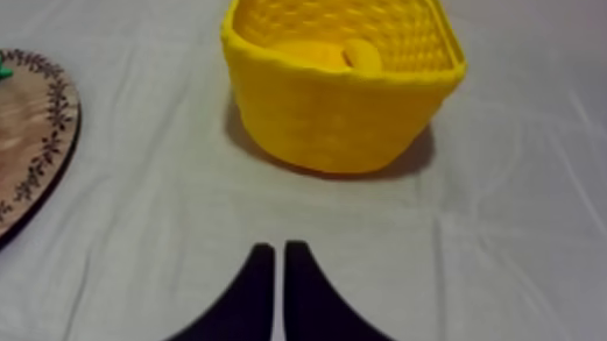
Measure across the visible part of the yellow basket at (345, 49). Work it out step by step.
True span: about 16.2 cm
Opposite edges: (222, 24), (440, 101)
Apparent span = sqrt((440 - 222)^2 + (101 - 24)^2) = 231 px
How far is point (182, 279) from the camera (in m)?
0.283
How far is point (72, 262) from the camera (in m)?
0.277
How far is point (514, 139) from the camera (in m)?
0.433
